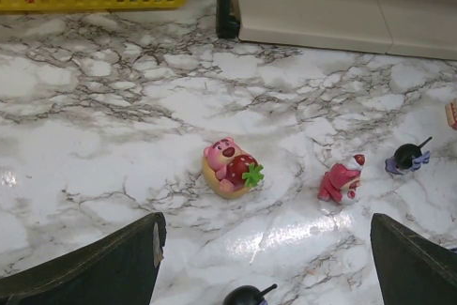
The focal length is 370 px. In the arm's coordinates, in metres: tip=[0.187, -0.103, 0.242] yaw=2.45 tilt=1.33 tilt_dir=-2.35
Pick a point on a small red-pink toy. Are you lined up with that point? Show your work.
Small red-pink toy: pixel (341, 181)
Going straight down, the gripper lands at: (199, 294)
Gap right in the picture ≈ 0.134 m
Gap up in the picture ≈ 0.116 m
Picture right, in the arm's axes = (cos(yaw), sin(yaw)) = (cos(2.45), sin(2.45)) = (-0.770, 0.638)
Picture up, in the arm's axes = (-sin(yaw), cos(yaw)) = (-0.638, -0.770)
Move = gap right · picture right + gap up · picture up = 0.134 · (-0.770, 0.638) + 0.116 · (-0.638, -0.770) = (-0.177, -0.004) m
New position = tip + move = (0.187, -0.103) + (-0.177, -0.004) = (0.010, -0.107) m
Length of the move = √((-0.177)² + (-0.004)²) = 0.177 m
Lined up (within 0.02 m)? 0.177 ≥ 0.02, so no
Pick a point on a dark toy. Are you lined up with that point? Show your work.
Dark toy: pixel (407, 158)
Going straight down, the gripper lands at: (199, 294)
Gap right in the picture ≈ 0.224 m
Gap up in the picture ≈ 0.159 m
Picture right, in the arm's axes = (cos(yaw), sin(yaw)) = (cos(2.45), sin(2.45)) = (-0.770, 0.638)
Picture up, in the arm's axes = (-sin(yaw), cos(yaw)) = (-0.638, -0.770)
Move = gap right · picture right + gap up · picture up = 0.224 · (-0.770, 0.638) + 0.159 · (-0.638, -0.770) = (-0.274, 0.020) m
New position = tip + move = (0.187, -0.103) + (-0.274, 0.020) = (-0.087, -0.083) m
Length of the move = √((-0.274)² + 0.020²) = 0.275 m
Lined up (within 0.02 m)? 0.275 ≥ 0.02, so no
